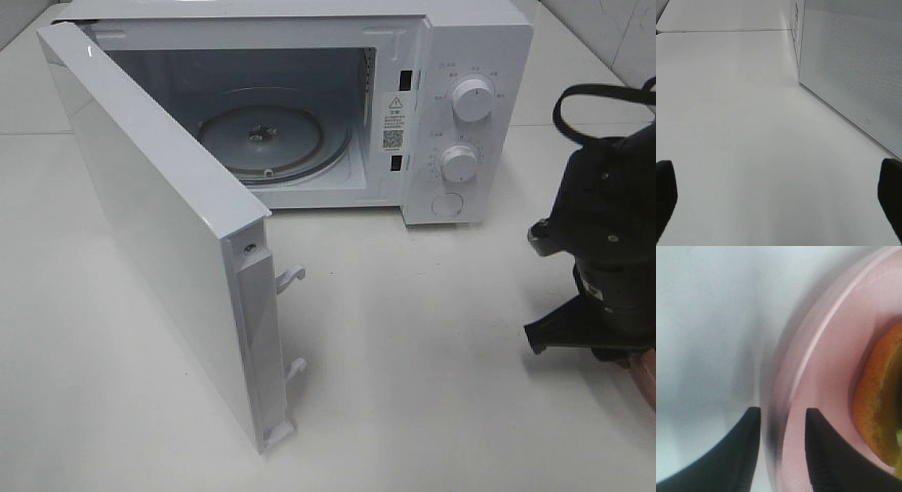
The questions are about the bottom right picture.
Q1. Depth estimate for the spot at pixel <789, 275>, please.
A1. The range from the camera to the spot at pixel <789, 275> is 11.9cm.

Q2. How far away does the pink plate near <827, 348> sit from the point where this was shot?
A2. The camera sees the pink plate near <827, 348> at a depth of 14.3cm.

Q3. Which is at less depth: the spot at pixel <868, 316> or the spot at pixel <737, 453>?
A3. Of the spot at pixel <737, 453> and the spot at pixel <868, 316>, the one nearer the lens is the spot at pixel <737, 453>.

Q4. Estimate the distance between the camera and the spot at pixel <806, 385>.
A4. The camera is separated from the spot at pixel <806, 385> by 14.8cm.

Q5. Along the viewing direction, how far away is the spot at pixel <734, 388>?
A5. The spot at pixel <734, 388> has a depth from the camera of 12.3cm.

